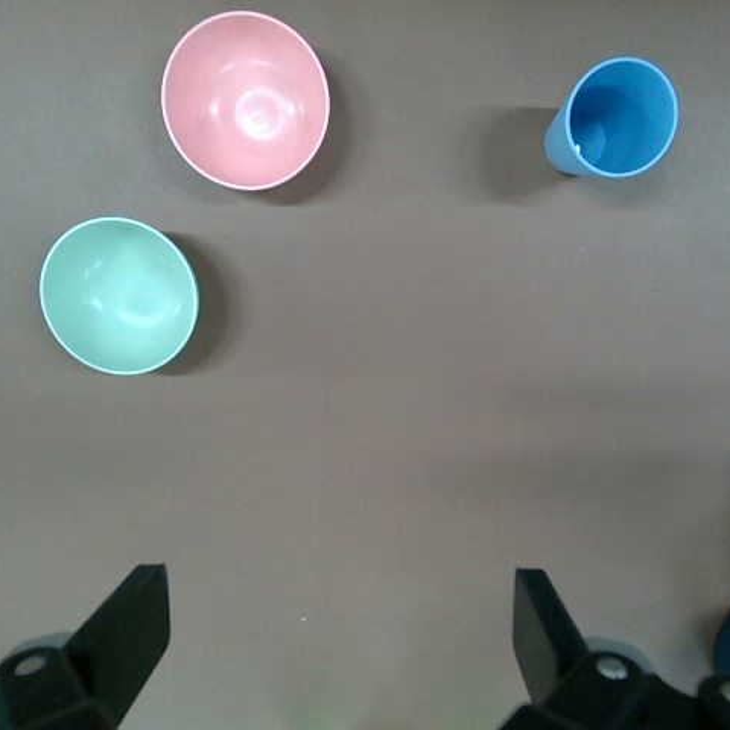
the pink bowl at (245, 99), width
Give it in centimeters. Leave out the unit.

13.6

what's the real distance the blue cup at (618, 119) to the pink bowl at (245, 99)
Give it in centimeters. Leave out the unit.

32.2

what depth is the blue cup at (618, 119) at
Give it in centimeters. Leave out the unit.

49.9

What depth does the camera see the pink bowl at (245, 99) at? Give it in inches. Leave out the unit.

20.1

